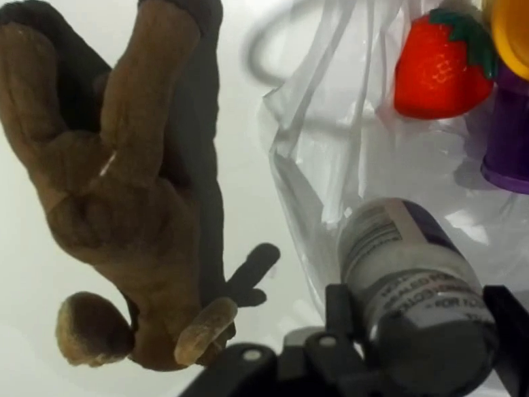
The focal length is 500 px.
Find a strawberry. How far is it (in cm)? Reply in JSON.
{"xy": [437, 71], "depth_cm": 21.1}
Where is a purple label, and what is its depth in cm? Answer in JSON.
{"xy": [427, 224], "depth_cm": 18.0}
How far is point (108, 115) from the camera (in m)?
0.203
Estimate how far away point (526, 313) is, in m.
0.143
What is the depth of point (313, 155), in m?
0.215
